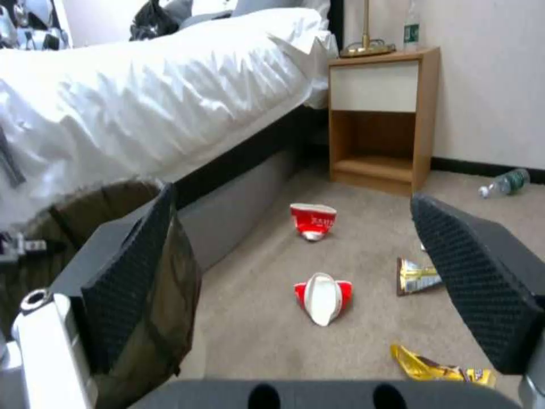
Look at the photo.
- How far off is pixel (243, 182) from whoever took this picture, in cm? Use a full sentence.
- Pixel (243, 182) appears at a camera distance of 101.5 cm.
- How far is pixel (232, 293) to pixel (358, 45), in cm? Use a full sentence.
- As the crow flies, pixel (232, 293) to pixel (358, 45) is 108.8 cm.
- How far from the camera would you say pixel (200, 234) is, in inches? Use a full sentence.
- From the lens, pixel (200, 234) is about 34.5 in away.
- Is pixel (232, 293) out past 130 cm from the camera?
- no
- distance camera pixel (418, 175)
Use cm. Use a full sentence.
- From the viewpoint of this photo, pixel (418, 175) is 113.3 cm away.
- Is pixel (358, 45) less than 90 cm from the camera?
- no
